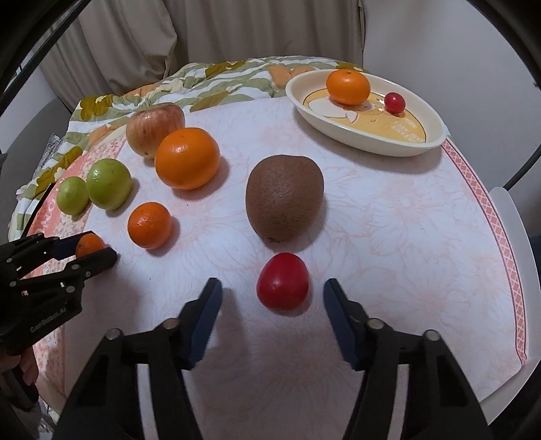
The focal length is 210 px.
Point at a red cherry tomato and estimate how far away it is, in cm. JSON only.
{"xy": [282, 282], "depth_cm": 10.9}
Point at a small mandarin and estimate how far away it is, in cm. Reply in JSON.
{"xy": [149, 225], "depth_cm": 13.1}
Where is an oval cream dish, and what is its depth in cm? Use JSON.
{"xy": [369, 142], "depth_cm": 15.3}
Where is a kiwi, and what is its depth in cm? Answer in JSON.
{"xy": [285, 198], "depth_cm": 12.1}
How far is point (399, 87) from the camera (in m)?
0.210
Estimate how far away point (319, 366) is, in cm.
10.3
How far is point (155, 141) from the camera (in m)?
0.176
